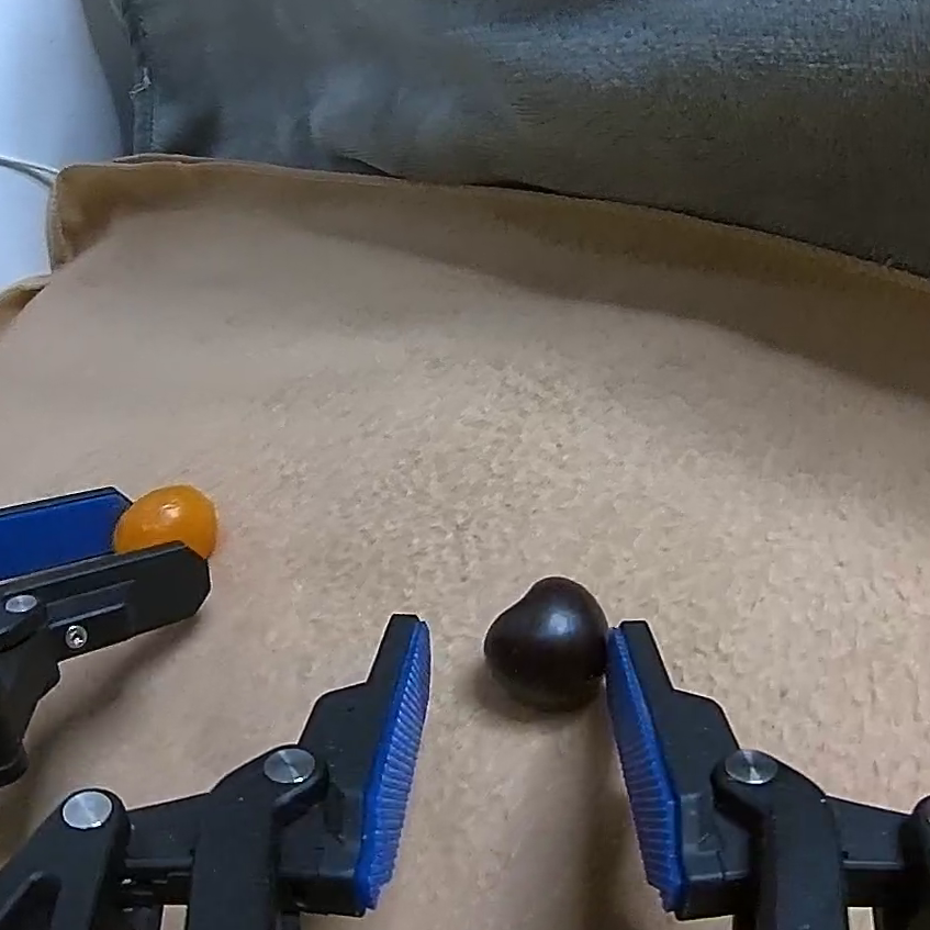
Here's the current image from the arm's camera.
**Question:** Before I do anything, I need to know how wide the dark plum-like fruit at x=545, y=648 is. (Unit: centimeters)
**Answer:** 2.4 cm

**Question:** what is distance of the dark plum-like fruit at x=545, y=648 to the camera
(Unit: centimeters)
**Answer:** 12.2 cm

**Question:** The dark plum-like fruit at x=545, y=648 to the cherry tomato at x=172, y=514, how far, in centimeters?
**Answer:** 10.1 cm

